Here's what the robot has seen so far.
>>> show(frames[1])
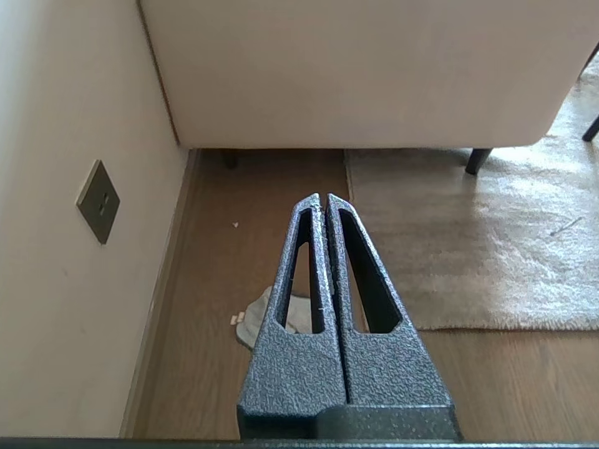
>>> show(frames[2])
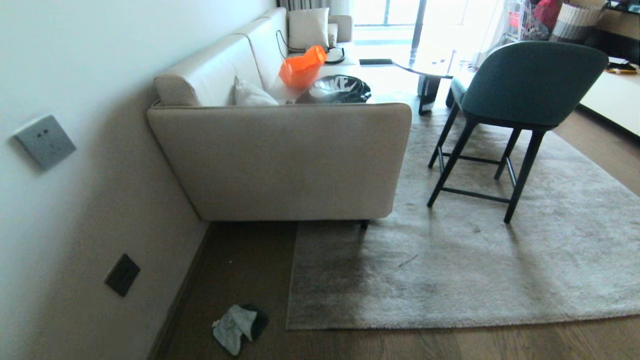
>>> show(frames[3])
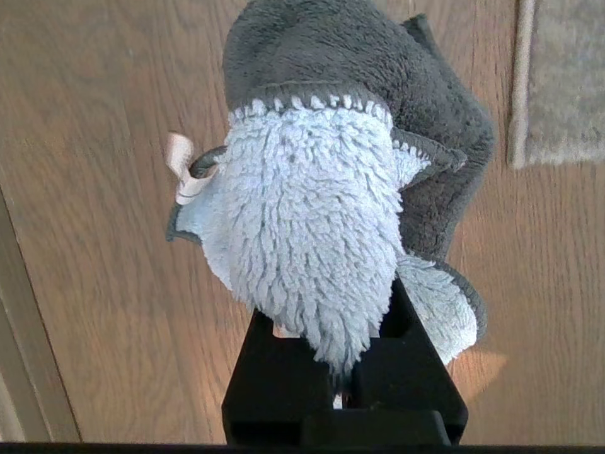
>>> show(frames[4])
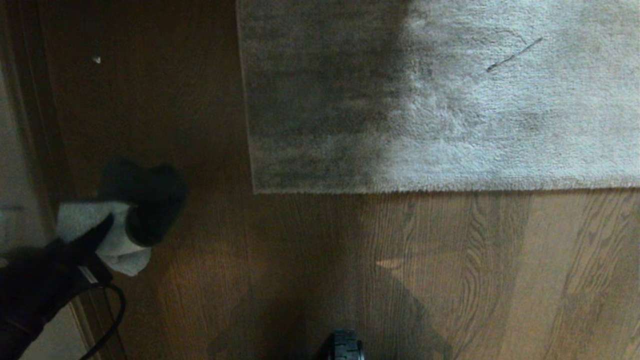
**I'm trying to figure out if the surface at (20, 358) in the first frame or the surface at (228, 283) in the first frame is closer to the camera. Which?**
the surface at (20, 358) in the first frame

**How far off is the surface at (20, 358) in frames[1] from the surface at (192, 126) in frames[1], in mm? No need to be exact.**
611 millimetres

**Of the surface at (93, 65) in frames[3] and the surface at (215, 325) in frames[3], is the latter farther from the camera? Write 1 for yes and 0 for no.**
1

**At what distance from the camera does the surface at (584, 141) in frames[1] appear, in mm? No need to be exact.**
1196 millimetres

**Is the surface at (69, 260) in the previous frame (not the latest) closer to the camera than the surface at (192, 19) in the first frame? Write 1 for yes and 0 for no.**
1

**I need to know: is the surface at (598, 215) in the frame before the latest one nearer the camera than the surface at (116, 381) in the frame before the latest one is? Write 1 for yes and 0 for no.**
1

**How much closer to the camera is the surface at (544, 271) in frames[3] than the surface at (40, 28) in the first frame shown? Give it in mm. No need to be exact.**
73 millimetres

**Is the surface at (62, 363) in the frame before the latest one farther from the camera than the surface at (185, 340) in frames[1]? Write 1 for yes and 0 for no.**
0

